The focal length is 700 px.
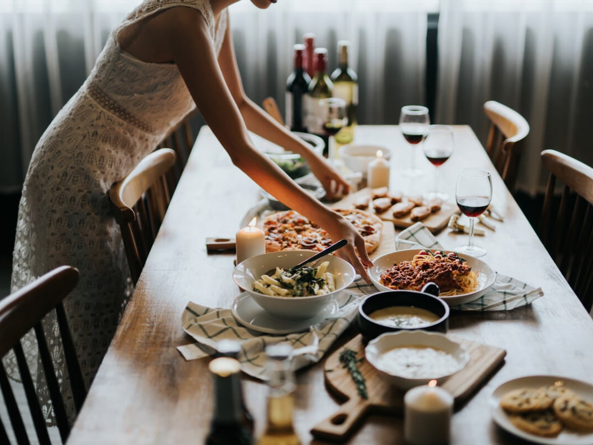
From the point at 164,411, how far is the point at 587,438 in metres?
0.61

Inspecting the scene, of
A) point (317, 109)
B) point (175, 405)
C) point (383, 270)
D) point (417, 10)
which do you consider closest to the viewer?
point (175, 405)

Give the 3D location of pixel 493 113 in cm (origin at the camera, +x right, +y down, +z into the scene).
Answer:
(77, -42, 269)

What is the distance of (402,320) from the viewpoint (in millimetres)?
1203

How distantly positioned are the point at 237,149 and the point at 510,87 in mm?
2449

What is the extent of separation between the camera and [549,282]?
4.79 ft

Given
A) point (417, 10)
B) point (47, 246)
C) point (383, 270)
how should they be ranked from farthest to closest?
point (417, 10) → point (47, 246) → point (383, 270)

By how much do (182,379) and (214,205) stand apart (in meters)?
0.94

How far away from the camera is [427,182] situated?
2.19 m

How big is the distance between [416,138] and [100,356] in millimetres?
1138

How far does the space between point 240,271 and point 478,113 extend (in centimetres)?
261

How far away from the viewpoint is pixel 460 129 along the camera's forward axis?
282 centimetres

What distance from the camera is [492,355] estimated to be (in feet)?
3.78

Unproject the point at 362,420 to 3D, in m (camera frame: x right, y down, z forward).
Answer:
(0.10, 0.29, 1.02)

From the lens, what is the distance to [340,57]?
2.44 m

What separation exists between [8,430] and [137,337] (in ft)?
4.67

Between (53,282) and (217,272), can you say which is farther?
(217,272)

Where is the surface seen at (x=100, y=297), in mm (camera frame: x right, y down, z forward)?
(-519, 198, 1854)

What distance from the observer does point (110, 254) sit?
1.90m

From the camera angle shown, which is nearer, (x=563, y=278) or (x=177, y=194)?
(x=563, y=278)

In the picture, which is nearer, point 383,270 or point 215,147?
point 383,270

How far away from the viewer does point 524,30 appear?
3.52 metres

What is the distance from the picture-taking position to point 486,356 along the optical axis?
45.3 inches
